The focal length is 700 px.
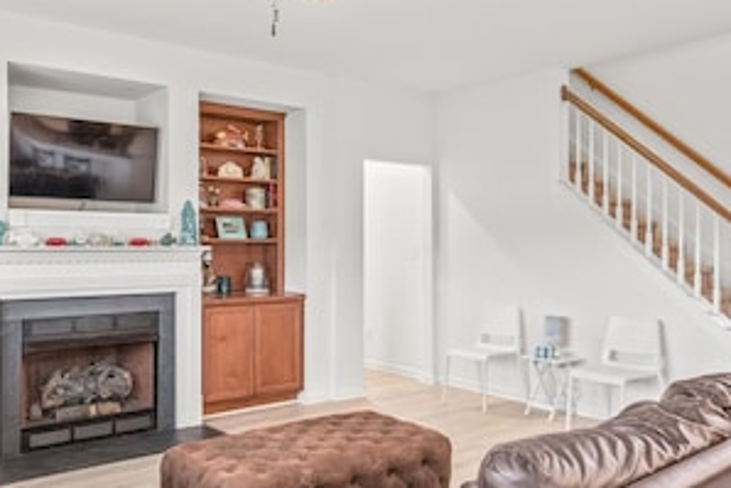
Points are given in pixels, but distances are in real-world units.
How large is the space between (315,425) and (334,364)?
8.16 feet

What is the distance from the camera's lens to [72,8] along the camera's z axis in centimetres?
418

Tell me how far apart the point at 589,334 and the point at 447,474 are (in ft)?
8.57

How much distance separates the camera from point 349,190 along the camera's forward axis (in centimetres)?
591

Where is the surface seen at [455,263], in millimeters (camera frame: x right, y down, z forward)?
(834, 183, 6505)

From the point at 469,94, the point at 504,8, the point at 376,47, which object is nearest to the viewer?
the point at 504,8

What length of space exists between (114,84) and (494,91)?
3.14 m

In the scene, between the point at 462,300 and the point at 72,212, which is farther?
the point at 462,300

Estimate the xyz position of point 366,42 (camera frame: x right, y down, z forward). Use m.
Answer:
(0.01, -1.40, 4.90)

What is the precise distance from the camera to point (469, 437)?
4.70 meters

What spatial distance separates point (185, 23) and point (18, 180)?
1.45m

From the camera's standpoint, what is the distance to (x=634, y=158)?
5577mm

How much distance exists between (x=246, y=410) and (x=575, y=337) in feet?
8.71

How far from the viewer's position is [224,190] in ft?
19.0

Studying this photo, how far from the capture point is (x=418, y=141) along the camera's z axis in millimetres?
6543

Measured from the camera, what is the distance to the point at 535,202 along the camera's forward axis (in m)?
5.80

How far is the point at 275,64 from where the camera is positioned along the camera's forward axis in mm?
5443

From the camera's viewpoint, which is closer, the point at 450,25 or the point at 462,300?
the point at 450,25

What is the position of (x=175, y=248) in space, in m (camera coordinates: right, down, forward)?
(-1.32, 0.03, 4.86)

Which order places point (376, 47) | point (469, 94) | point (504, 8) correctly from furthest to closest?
1. point (469, 94)
2. point (376, 47)
3. point (504, 8)

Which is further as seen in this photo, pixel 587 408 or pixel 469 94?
pixel 469 94

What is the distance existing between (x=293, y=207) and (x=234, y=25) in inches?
67.9

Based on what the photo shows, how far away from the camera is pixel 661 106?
5.93 m
